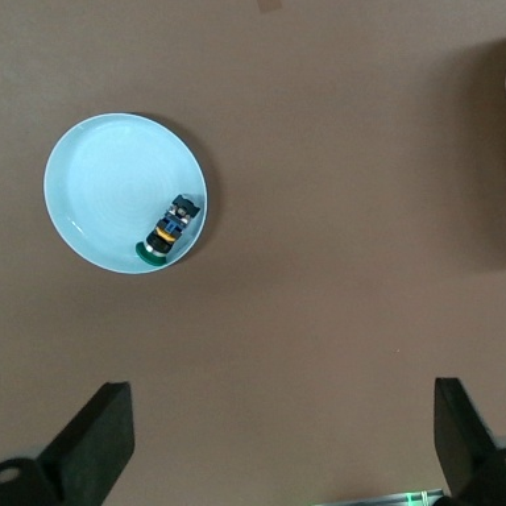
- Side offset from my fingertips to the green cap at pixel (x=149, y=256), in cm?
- Estimate: 18.1 cm left.
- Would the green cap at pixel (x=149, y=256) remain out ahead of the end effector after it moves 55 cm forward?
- Nope
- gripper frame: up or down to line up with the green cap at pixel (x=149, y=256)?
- You'd move down.
